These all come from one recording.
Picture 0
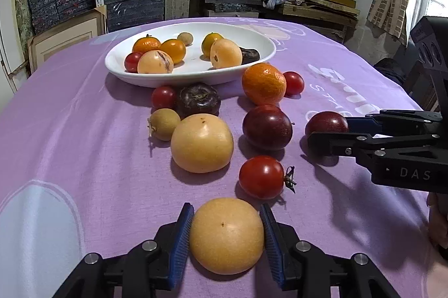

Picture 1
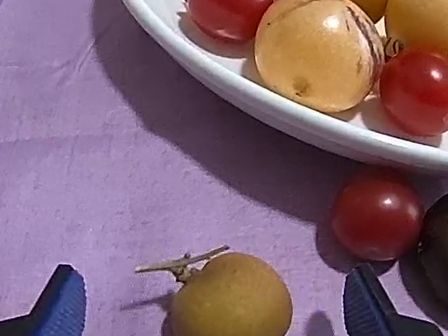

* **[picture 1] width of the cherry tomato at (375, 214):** 3 centimeters
